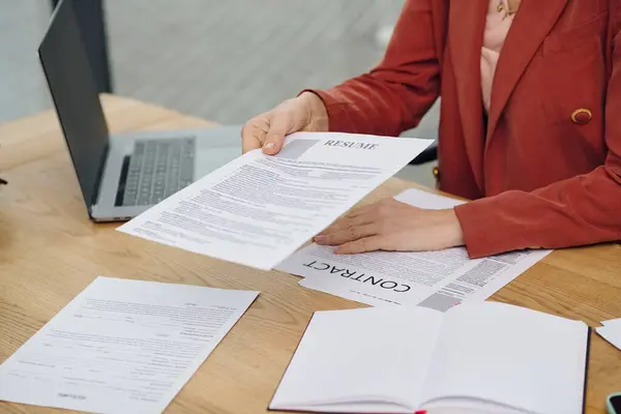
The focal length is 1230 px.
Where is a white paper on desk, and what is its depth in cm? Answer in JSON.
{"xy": [275, 198], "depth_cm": 135.2}
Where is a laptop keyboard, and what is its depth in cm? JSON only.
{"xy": [158, 170], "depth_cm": 174.5}
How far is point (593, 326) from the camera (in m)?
1.32
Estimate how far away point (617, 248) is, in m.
1.48
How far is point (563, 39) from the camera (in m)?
1.56
